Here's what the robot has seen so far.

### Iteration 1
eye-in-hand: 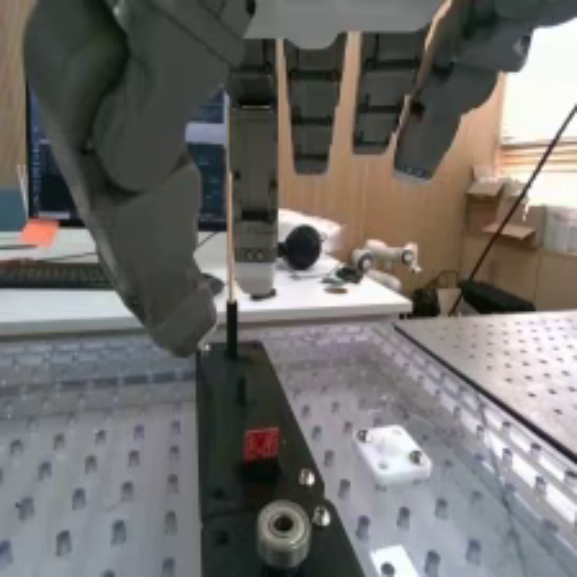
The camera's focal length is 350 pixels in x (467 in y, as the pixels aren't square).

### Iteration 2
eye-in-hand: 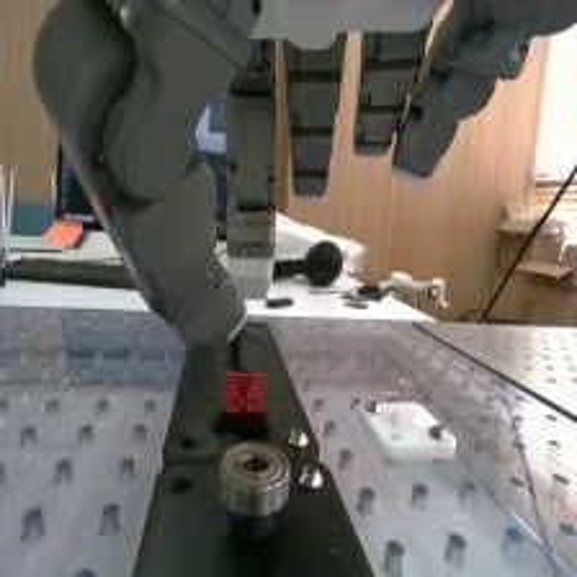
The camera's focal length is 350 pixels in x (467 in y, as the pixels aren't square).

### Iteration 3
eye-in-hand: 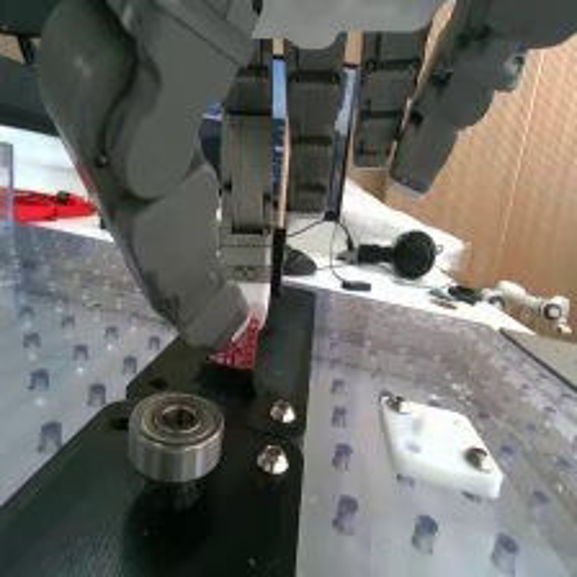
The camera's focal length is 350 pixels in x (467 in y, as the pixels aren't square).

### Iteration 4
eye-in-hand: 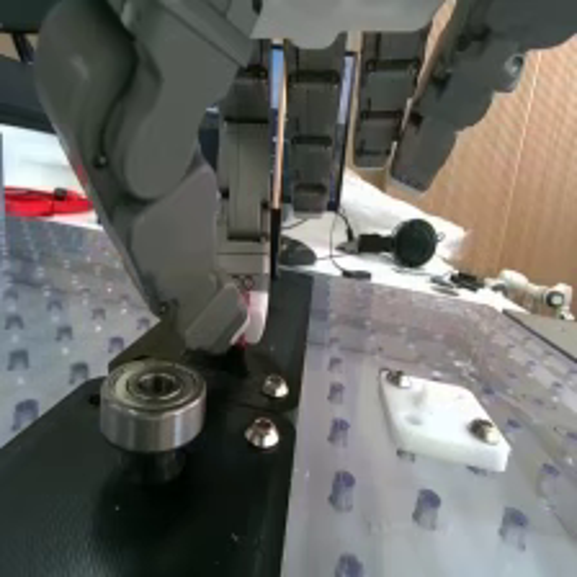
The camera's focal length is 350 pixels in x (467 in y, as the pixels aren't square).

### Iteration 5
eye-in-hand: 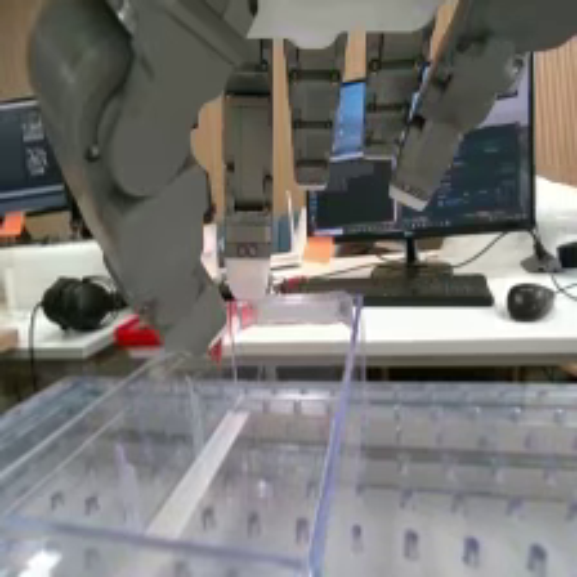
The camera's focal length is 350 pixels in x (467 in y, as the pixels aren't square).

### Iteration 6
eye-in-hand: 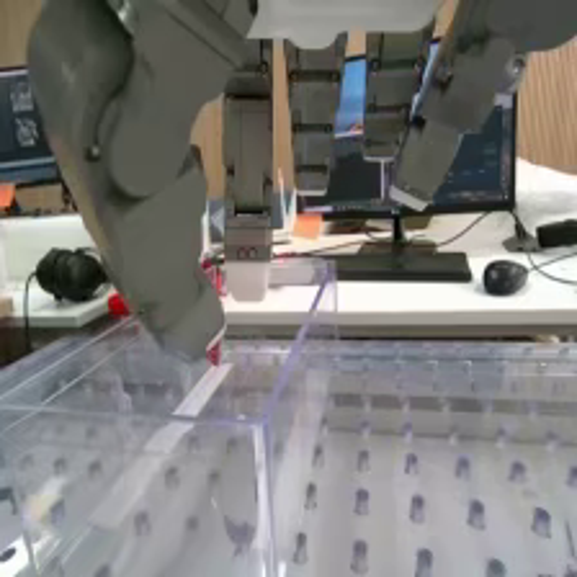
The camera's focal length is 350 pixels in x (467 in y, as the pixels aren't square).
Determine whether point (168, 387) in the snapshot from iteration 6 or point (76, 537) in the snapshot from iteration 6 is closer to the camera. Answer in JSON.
{"value": "point (76, 537) in the snapshot from iteration 6"}
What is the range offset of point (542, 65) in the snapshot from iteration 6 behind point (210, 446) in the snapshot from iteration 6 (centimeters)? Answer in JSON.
{"value_cm": 196.2}
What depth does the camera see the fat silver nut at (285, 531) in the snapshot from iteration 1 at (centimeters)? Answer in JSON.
{"value_cm": 15.6}
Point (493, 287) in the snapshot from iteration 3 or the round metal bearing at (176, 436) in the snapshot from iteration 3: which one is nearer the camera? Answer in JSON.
{"value": "round metal bearing at (176, 436) in the snapshot from iteration 3"}
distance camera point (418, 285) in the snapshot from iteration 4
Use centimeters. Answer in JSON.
{"value_cm": 74.6}
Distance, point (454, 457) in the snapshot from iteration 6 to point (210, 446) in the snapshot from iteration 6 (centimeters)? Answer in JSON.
{"value_cm": 13.8}
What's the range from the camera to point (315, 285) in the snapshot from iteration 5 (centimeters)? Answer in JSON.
{"value_cm": 88.5}
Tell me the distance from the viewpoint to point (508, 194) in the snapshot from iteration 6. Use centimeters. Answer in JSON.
{"value_cm": 81.7}
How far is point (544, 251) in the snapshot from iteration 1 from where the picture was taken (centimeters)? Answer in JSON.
{"value_cm": 250.2}
